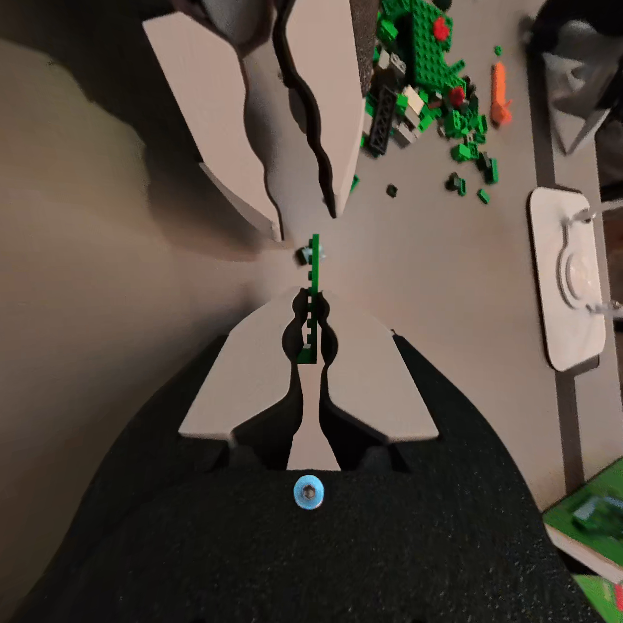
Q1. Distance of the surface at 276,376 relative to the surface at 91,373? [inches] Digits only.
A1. 4.3

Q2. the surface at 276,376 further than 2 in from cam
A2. Yep

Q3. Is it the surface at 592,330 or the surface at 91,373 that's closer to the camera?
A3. surface at 91,373

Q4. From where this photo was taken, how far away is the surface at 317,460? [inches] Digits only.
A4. 7.0

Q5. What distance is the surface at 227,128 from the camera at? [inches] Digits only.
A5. 4.2

